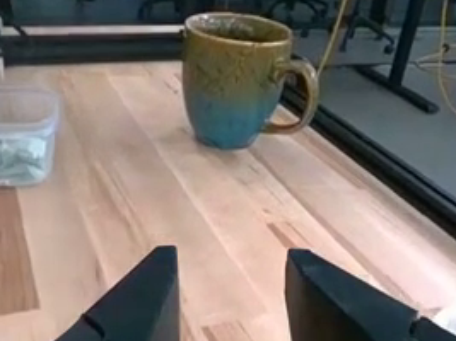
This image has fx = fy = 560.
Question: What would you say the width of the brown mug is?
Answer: 124 mm

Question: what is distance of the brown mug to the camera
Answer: 489 mm

